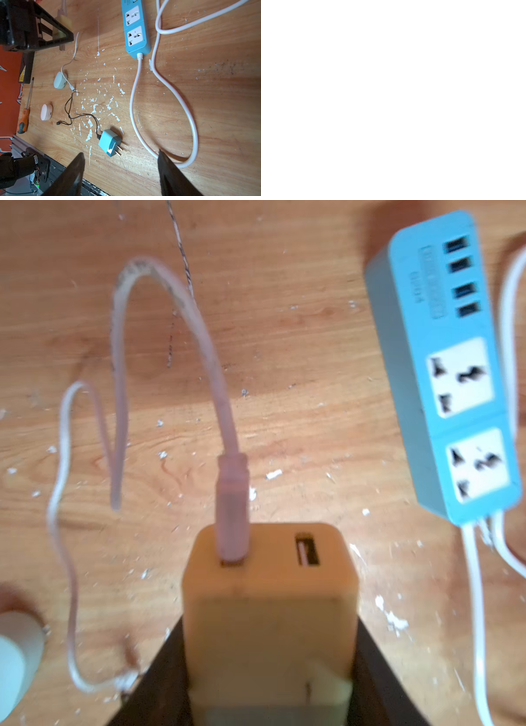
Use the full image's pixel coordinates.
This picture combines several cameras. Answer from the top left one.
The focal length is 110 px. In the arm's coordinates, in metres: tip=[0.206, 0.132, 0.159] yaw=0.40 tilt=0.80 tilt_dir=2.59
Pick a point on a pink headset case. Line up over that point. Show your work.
Pink headset case: at (46, 112)
Where the gripper would land: (160, 133)
Error right in the picture ≈ -0.412 m
Error up in the picture ≈ 0.041 m
Picture right, in the arm's axes = (cos(yaw), sin(yaw)) = (cos(0.40), sin(0.40)) = (0.921, 0.389)
Picture up, in the arm's axes = (-sin(yaw), cos(yaw)) = (-0.389, 0.921)
Move = error right · picture right + error up · picture up = -0.412 · (0.921, 0.389) + 0.041 · (-0.389, 0.921) = (-0.395, -0.123) m
New position = tip + move = (0.206, 0.132) + (-0.395, -0.123) = (-0.189, 0.009) m
Length of the move = √((-0.395)² + (-0.123)²) = 0.414 m
Lined up already (within 0.02 m)? 0.414 ≥ 0.02, so no
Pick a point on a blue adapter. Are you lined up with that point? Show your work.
Blue adapter: at (111, 142)
Where the gripper would land: (160, 133)
Error right in the picture ≈ -0.103 m
Error up in the picture ≈ -0.024 m
Picture right, in the arm's axes = (cos(yaw), sin(yaw)) = (cos(0.40), sin(0.40)) = (0.921, 0.389)
Picture up, in the arm's axes = (-sin(yaw), cos(yaw)) = (-0.389, 0.921)
Move = error right · picture right + error up · picture up = -0.103 · (0.921, 0.389) + (-0.024) · (-0.389, 0.921) = (-0.086, -0.062) m
New position = tip + move = (0.206, 0.132) + (-0.086, -0.062) = (0.120, 0.070) m
Length of the move = √((-0.086)² + (-0.062)²) = 0.106 m
Lined up (within 0.02 m)? 0.106 ≥ 0.02, so no
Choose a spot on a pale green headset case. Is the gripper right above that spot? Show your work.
Pale green headset case: at (60, 80)
Where the gripper would land: (160, 133)
Error right in the picture ≈ -0.332 m
Error up in the picture ≈ 0.144 m
Picture right, in the arm's axes = (cos(yaw), sin(yaw)) = (cos(0.40), sin(0.40)) = (0.921, 0.389)
Picture up, in the arm's axes = (-sin(yaw), cos(yaw)) = (-0.389, 0.921)
Move = error right · picture right + error up · picture up = -0.332 · (0.921, 0.389) + 0.144 · (-0.389, 0.921) = (-0.362, 0.003) m
New position = tip + move = (0.206, 0.132) + (-0.362, 0.003) = (-0.156, 0.135) m
Length of the move = √((-0.362)² + 0.003²) = 0.362 m
Lined up (within 0.02 m)? 0.362 ≥ 0.02, so no
